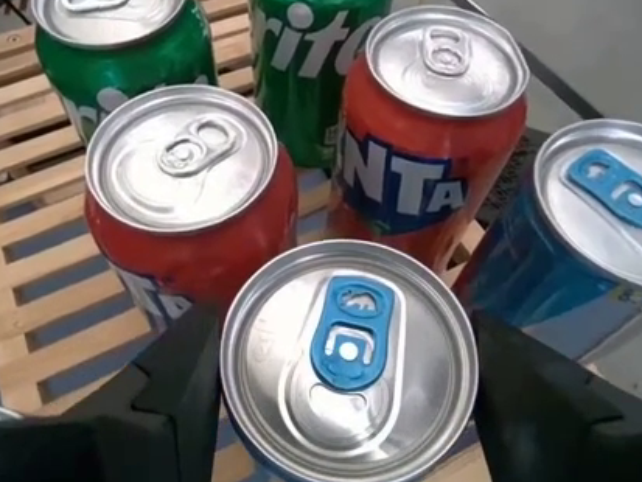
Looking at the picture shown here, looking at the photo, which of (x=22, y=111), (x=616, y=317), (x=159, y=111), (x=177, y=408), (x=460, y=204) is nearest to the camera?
(x=177, y=408)

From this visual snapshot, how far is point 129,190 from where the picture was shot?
0.135m

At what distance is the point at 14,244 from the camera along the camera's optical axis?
0.866 ft

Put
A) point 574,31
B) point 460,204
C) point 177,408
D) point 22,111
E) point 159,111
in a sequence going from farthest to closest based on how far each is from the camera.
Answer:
point 574,31
point 22,111
point 460,204
point 159,111
point 177,408

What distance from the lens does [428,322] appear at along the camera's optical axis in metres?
0.100

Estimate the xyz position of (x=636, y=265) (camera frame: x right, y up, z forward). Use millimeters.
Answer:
(73, -6, 118)

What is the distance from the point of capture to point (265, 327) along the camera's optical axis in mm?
99

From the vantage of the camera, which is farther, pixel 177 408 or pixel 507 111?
pixel 507 111

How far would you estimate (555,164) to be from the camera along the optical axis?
13.2 cm

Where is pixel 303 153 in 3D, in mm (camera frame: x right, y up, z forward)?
(-9, 47, 271)

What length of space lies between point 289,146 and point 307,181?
0.085 feet

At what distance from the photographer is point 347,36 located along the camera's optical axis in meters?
0.208

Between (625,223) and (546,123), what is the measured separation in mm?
1656

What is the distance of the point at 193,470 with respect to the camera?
0.074 meters

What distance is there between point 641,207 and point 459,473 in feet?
0.474

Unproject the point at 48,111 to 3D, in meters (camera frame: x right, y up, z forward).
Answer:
(-0.171, 0.082, 0.310)

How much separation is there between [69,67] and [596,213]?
6.62 inches

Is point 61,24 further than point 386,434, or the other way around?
point 61,24

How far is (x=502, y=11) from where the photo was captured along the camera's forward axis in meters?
1.903

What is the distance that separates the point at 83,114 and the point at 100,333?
0.109 meters

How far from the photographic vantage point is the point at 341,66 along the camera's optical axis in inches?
8.63

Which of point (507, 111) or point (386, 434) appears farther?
point (507, 111)

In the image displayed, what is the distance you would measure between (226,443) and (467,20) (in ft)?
0.640
